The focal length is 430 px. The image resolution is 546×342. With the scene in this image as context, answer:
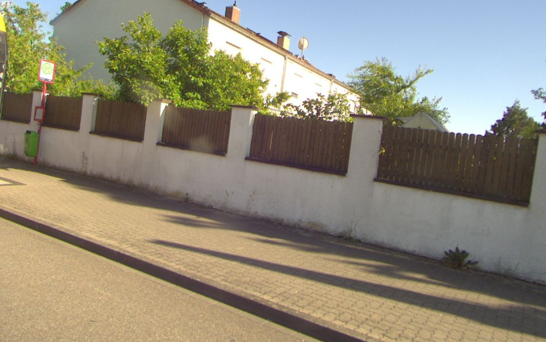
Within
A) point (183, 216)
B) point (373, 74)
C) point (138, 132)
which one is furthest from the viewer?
point (373, 74)

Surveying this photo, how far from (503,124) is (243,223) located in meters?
18.8

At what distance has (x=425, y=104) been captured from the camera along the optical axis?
48.4ft

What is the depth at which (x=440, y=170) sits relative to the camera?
685 cm

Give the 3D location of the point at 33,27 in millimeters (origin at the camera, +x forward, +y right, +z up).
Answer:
(15634, -9164, 5260)

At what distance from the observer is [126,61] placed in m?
9.89

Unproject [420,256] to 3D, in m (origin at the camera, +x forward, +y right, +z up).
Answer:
(6.84, 2.29, -1.28)

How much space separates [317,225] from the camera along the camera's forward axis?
306 inches

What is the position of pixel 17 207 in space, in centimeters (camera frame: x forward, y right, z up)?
(716, -442, -60)

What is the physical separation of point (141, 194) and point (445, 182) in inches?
255

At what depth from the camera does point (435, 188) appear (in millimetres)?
6879

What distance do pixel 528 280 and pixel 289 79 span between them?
16.9 meters

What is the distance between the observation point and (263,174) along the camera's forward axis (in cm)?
838

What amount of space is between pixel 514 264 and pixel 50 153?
11666 millimetres

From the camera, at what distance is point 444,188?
6.79 metres

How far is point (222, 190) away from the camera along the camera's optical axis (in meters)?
8.91

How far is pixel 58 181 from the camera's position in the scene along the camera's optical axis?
32.8 ft

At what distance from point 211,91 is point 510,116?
17.5 meters

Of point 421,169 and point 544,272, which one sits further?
point 421,169

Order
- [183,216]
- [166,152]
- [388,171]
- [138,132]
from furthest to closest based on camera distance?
[138,132], [166,152], [183,216], [388,171]

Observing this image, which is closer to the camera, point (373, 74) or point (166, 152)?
point (166, 152)

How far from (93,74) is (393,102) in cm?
1323

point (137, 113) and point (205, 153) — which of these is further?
point (137, 113)
